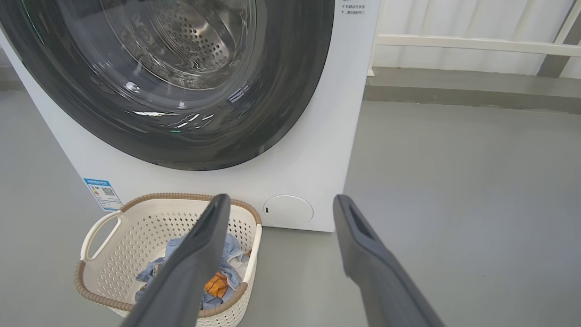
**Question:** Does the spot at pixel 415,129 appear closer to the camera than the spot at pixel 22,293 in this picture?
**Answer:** no

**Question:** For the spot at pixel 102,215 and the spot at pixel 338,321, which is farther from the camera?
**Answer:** the spot at pixel 102,215

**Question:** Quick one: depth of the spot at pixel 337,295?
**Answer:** roughly 19.0 inches

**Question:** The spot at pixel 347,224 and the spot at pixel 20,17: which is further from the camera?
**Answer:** the spot at pixel 20,17

